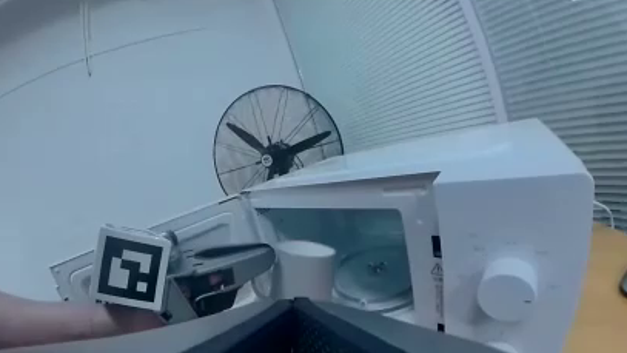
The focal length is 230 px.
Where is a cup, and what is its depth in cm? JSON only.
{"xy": [302, 267], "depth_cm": 26.8}
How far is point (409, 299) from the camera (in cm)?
29.8
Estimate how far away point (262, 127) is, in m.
1.240
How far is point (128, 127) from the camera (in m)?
1.321
